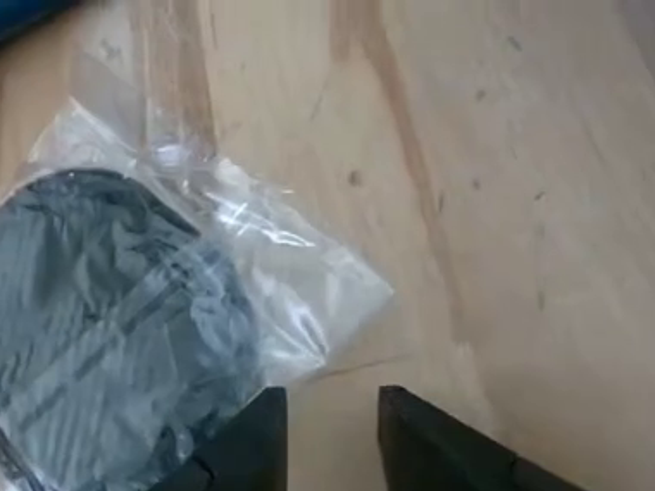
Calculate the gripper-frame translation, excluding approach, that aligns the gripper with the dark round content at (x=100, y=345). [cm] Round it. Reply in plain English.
About 5 cm to the left and 0 cm up.
